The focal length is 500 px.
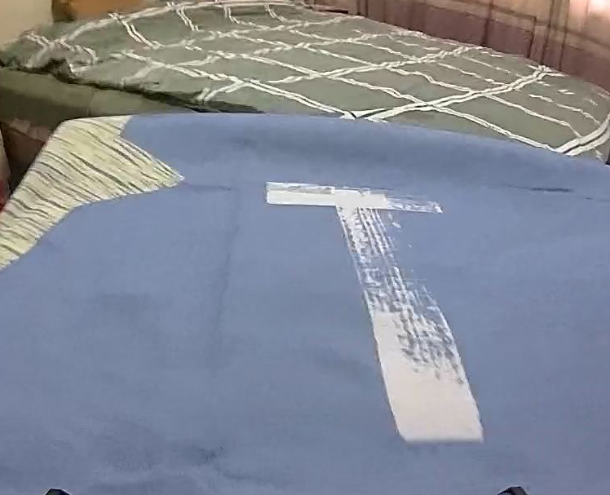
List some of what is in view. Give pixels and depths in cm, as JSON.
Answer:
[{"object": "blue cloth", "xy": [243, 353], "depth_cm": 21.6}, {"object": "green checked cover", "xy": [324, 59], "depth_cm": 158.1}]

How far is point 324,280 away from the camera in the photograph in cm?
26.5

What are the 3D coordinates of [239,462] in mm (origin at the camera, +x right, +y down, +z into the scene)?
(-24, 78, 170)

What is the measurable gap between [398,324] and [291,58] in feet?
4.90

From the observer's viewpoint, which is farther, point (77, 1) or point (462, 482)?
point (77, 1)

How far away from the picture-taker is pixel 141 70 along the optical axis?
4.533 feet

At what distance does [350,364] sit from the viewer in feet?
0.71

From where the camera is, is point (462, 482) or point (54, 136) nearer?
point (462, 482)

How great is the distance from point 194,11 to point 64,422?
7.509 feet

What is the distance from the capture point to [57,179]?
34.1cm

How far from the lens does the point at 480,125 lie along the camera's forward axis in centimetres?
112.2

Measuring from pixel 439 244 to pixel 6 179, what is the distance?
190.8cm

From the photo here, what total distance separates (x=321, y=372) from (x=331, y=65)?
144.6 centimetres

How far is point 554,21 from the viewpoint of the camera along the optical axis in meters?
2.54

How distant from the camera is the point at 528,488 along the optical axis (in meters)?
0.17

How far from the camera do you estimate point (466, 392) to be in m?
0.21

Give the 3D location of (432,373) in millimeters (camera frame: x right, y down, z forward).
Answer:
(58, 55, 215)

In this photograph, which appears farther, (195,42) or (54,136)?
(195,42)
